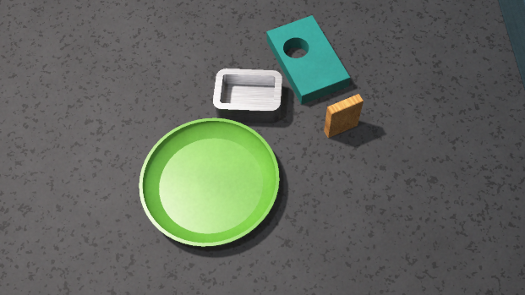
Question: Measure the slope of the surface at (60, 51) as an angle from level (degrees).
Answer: 0 deg

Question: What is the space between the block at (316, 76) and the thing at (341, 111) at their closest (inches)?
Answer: 2 in

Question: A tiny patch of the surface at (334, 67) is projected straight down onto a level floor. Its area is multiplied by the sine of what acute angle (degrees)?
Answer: 90 deg

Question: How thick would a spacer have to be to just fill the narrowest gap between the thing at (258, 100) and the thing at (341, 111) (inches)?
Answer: 2 in

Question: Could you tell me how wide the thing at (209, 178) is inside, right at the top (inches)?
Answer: 6 in

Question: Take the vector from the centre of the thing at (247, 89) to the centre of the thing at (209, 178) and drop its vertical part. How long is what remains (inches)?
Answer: 5 in

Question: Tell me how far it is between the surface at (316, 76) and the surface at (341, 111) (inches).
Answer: 3 in

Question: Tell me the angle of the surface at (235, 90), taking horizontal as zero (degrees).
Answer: 0 deg

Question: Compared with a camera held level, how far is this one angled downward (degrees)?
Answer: 62 deg

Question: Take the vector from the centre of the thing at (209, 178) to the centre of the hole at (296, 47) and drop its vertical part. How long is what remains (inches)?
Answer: 9 in

